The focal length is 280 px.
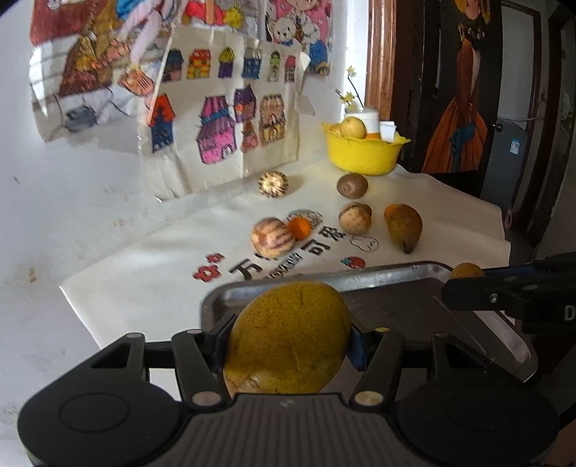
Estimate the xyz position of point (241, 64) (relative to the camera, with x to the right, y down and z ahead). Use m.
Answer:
(-0.076, -0.284, 0.395)

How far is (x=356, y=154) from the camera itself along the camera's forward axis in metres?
0.582

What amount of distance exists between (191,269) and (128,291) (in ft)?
0.266

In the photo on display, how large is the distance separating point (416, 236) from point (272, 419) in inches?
14.13

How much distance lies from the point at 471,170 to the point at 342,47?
100.0cm

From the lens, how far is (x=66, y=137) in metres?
0.232

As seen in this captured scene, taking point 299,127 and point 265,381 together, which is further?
point 299,127

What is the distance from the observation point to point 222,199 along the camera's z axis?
0.474m

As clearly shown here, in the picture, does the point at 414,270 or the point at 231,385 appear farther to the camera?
the point at 414,270

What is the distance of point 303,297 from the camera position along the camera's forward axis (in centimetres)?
11.3

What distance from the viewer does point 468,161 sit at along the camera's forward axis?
113.6 cm

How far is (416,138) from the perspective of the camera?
87.3 centimetres

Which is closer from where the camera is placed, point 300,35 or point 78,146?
point 78,146

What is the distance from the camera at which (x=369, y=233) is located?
0.408 m

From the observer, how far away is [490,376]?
55mm

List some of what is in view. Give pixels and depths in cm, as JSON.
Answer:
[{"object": "large yellow speckled pear", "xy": [289, 338], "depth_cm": 10.0}, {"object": "metal tray", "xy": [415, 306], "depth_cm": 27.4}]

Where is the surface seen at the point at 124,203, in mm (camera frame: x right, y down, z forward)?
(-225, -44, 333)

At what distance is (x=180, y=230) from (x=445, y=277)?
1.227ft
